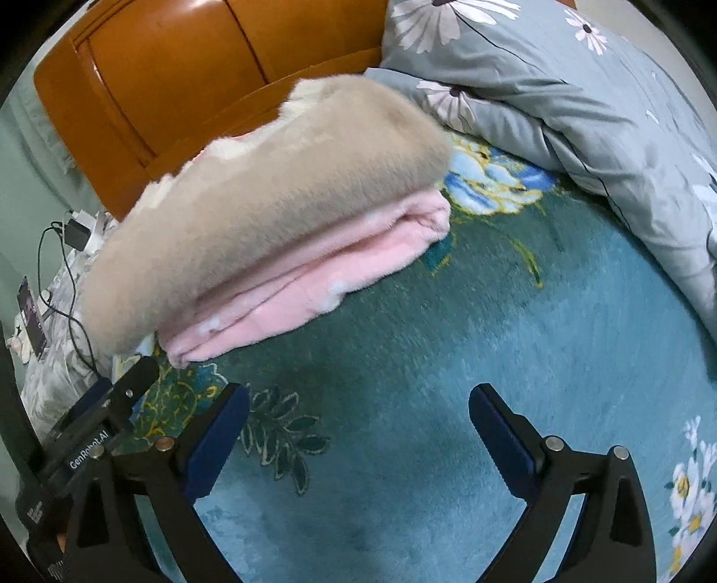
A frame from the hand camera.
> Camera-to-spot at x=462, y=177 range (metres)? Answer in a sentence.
Along the camera's viewing axis, the spot at x=462, y=177 is 0.273 m out.
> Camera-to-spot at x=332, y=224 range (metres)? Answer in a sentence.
Along the camera's viewing axis, the spot at x=332, y=224 is 0.187 m out.
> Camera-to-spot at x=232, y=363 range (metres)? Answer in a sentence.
Along the camera's viewing axis, the spot at x=232, y=363 is 0.218 m out.
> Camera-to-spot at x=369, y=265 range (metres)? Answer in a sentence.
Along the camera's viewing axis, the spot at x=369, y=265 is 0.214 m out.
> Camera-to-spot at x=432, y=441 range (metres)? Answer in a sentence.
Along the camera's viewing axis, the spot at x=432, y=441 is 0.151 m out.
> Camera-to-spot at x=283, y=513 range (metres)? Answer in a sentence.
Along the camera's viewing axis, the spot at x=283, y=513 is 0.142 m out.
